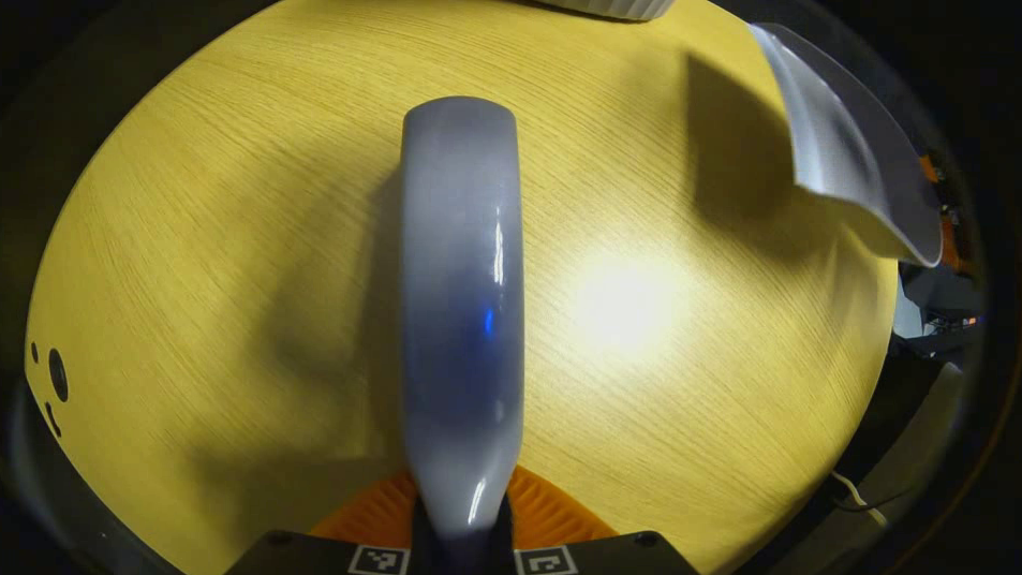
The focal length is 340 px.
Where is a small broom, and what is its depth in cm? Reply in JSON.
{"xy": [462, 291], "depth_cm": 8.5}
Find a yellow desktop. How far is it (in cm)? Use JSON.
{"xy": [231, 235], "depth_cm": 11.5}
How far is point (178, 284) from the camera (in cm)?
11.5
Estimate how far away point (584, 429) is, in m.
0.12
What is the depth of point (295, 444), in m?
0.11
